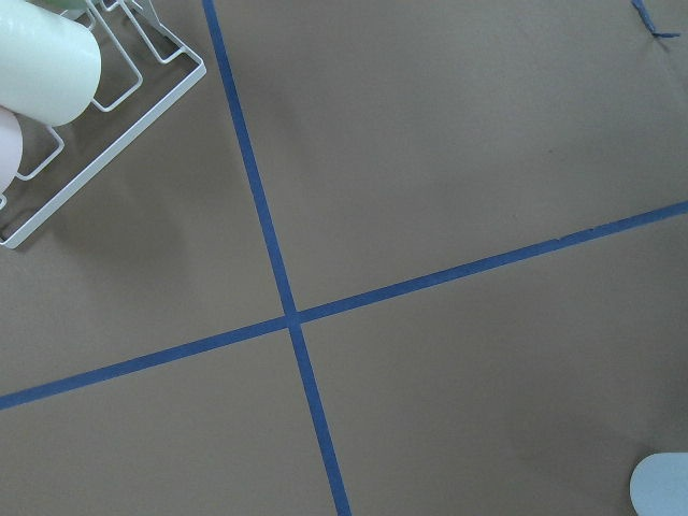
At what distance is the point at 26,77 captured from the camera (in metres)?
0.31

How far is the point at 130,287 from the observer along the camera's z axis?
407mm

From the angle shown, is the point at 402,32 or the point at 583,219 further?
the point at 402,32

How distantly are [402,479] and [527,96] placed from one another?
0.35 metres

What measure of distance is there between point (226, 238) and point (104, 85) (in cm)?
17.5

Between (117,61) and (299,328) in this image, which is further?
(117,61)

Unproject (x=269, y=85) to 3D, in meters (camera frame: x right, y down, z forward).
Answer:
(-0.068, -0.158, 0.449)

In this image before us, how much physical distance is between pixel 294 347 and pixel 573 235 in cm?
25.5

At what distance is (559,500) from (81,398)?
37.7cm

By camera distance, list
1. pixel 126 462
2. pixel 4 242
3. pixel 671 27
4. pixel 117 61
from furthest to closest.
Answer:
1. pixel 671 27
2. pixel 117 61
3. pixel 4 242
4. pixel 126 462

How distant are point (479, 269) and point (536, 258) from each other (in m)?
0.05

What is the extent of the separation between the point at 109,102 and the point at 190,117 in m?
0.07

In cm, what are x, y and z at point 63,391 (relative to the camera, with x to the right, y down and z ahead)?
(-21.8, 10.2, 38.8)

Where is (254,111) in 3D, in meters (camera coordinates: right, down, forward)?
(-0.080, -0.133, 0.443)

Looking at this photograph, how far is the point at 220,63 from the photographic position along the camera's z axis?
452 mm

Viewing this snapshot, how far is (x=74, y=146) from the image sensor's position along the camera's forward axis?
1.404ft

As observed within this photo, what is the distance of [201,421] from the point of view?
0.39 meters

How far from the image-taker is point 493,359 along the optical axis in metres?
0.40

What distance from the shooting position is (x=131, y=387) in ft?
1.28

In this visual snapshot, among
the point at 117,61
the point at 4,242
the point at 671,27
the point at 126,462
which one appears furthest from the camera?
the point at 671,27

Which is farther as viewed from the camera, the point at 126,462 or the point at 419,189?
the point at 419,189

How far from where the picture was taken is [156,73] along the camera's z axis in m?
0.44

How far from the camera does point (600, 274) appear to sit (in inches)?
16.58
